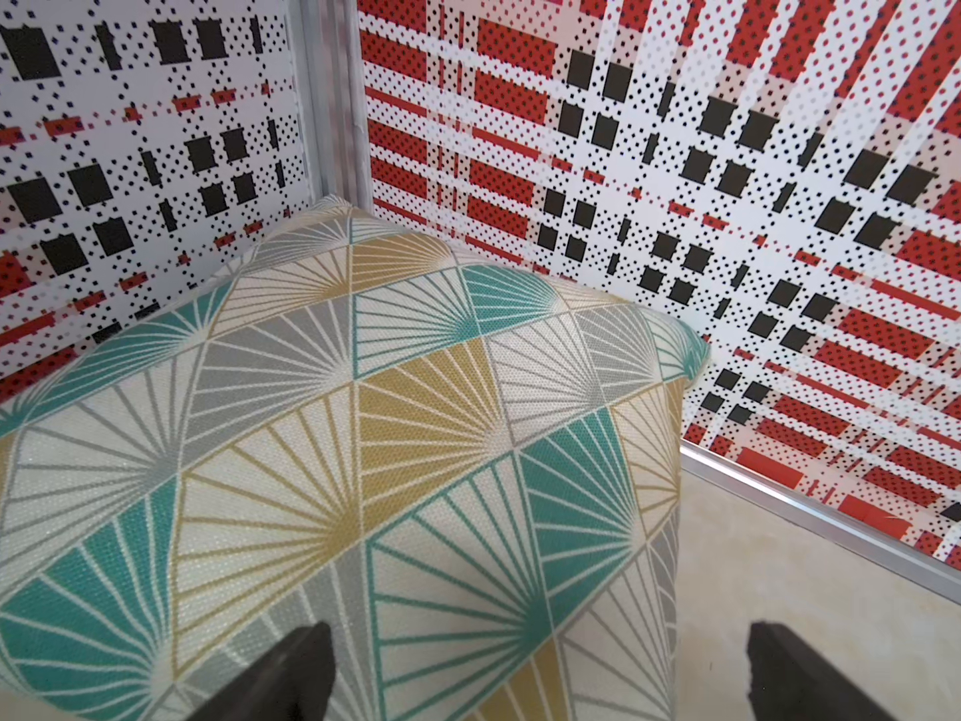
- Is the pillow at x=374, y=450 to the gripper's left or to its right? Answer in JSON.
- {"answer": "left"}
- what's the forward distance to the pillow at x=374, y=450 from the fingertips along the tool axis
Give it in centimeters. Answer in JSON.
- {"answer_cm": 10.1}
